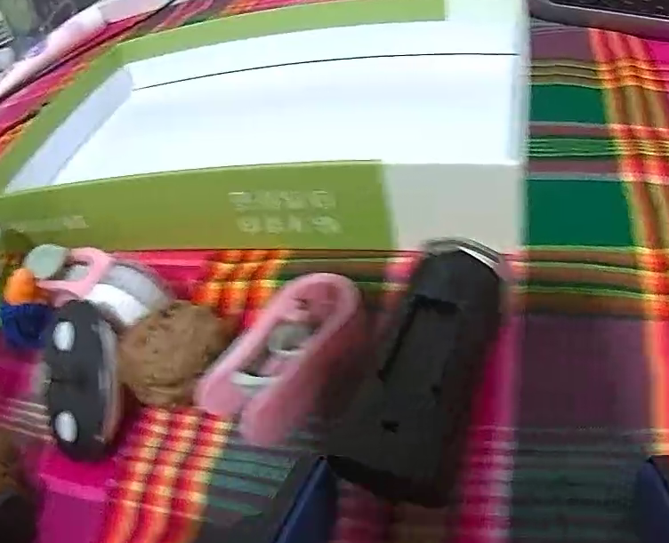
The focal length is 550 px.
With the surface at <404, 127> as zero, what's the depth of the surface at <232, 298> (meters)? -0.046 m.
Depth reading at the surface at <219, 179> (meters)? Maybe 0.165 m.
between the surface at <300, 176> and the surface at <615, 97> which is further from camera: The surface at <615, 97> is more distant.
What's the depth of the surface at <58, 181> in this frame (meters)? 0.264 m or so.
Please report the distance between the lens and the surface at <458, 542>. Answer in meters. Looks like 0.107 m.
